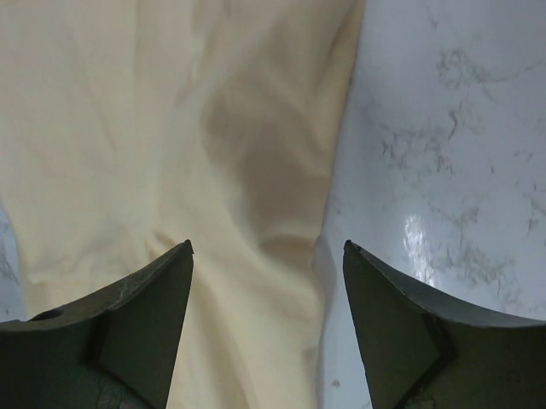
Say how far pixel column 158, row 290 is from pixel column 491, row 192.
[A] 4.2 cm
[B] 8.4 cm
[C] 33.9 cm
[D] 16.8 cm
[D]
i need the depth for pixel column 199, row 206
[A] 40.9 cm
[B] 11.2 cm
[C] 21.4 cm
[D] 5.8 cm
[C]
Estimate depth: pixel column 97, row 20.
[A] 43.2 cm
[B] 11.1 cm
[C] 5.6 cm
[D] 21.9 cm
[D]
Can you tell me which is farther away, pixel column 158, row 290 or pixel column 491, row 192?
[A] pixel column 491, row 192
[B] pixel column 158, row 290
[A]
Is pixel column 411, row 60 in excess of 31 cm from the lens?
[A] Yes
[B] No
[B]
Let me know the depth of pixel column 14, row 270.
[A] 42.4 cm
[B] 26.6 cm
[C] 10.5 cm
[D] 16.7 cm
[B]
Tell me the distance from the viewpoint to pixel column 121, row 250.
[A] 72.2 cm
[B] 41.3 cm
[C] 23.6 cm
[C]
